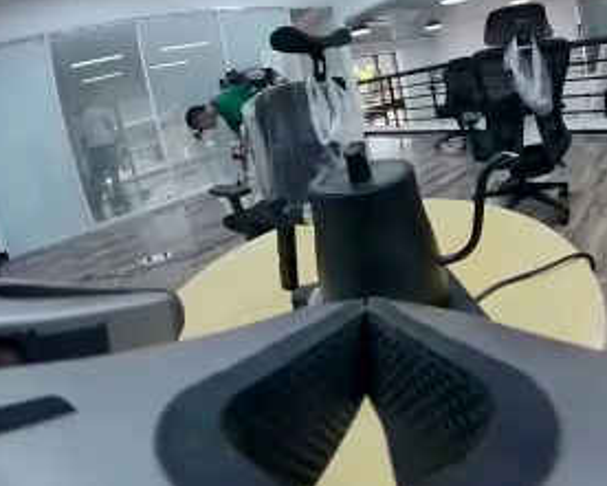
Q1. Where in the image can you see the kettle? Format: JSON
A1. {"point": [372, 236]}

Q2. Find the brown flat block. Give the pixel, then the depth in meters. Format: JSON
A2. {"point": null, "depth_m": null}

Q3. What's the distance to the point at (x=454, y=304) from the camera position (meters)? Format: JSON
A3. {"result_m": 0.3}

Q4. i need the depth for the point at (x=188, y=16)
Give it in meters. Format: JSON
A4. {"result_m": 3.6}

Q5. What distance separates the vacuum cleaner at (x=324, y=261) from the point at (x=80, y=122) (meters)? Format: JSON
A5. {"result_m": null}

